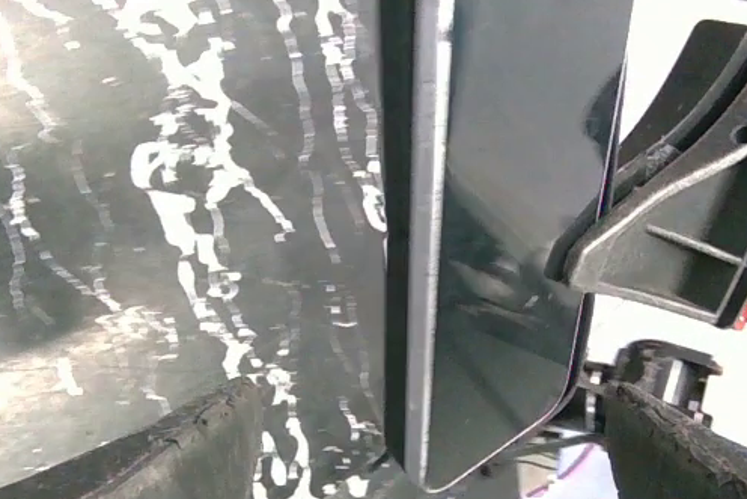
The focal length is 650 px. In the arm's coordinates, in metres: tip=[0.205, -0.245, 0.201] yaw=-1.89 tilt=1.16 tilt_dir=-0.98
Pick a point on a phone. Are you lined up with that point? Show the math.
Phone: at (503, 14)
Going straight down, the gripper lands at: (49, 336)
Offset right in the image ≈ 0.000 m
Offset up in the image ≈ 0.079 m
Image right, in the arm's axes = (cos(yaw), sin(yaw)) = (cos(-1.89), sin(-1.89)) = (-0.314, -0.949)
Image up, in the arm's axes = (-sin(yaw), cos(yaw)) = (0.949, -0.314)
Move = offset right · image right + offset up · image up = 0.000 · (-0.314, -0.949) + 0.079 · (0.949, -0.314) = (0.075, -0.025) m
New position = tip + move = (0.205, -0.245) + (0.075, -0.025) = (0.280, -0.270) m
Length of the move = √(0.075² + (-0.025)²) = 0.079 m
Lined up (within 0.02 m)? 0.079 ≥ 0.02, so no
